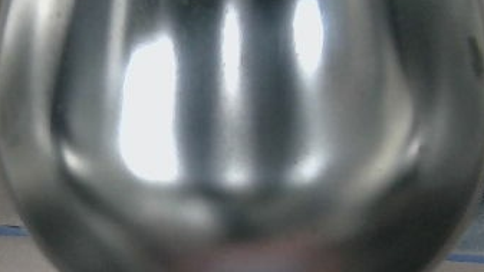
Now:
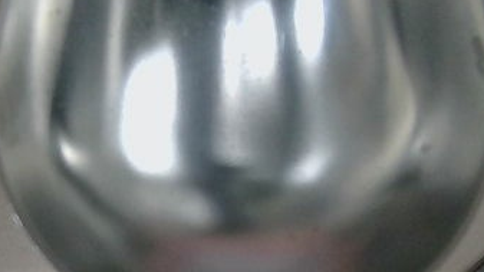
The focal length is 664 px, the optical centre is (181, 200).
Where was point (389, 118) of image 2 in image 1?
moved
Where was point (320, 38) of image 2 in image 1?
moved
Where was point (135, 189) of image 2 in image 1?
moved
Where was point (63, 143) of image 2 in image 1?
moved
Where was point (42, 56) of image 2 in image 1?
moved
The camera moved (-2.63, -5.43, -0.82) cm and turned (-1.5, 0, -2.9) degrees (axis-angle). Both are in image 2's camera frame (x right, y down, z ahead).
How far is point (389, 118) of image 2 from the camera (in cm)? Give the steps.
Match in image 1: it moved, so can't triangulate
Depth ≈ 9.1 cm
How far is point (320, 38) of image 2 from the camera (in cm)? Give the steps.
Match in image 1: it moved, so can't triangulate
Depth ≈ 8.7 cm
